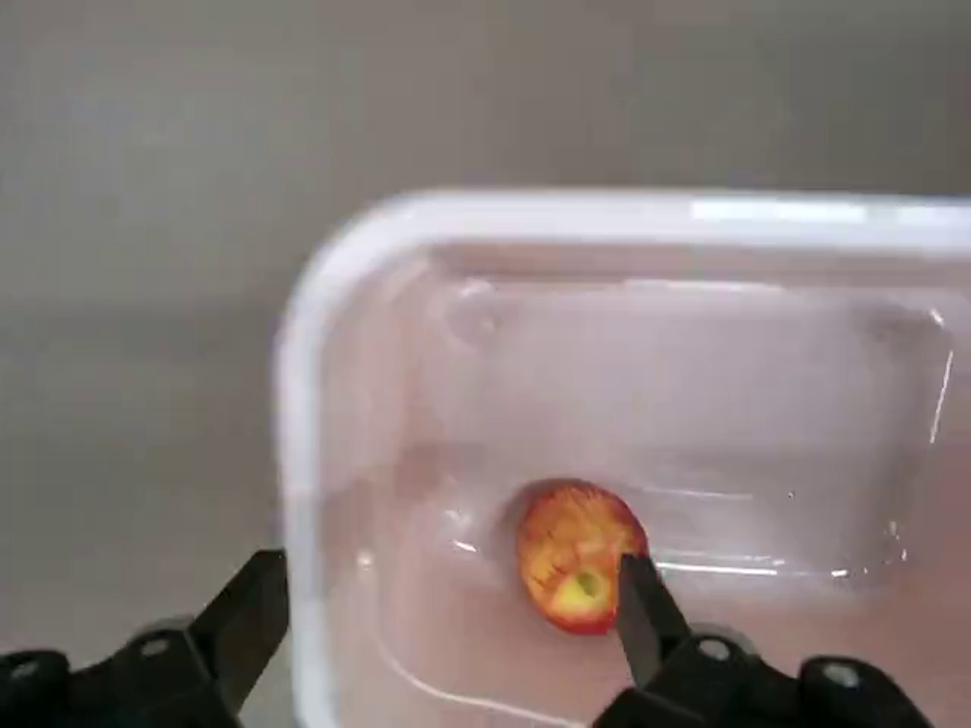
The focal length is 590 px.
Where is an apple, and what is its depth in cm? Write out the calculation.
Position in the image: (574, 534)
Endpoints: (543, 615), (601, 488)
Size in the image = sqrt((601 - 543)^2 + (615 - 488)^2) = 140 px
Real size: about 7.1 cm
Depth = focal length * real size / size in the image = 590 * 7.1 / 140 = 29.9 cm
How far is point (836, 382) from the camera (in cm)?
31.6
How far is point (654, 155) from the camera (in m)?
0.299
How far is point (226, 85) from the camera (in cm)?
30.6
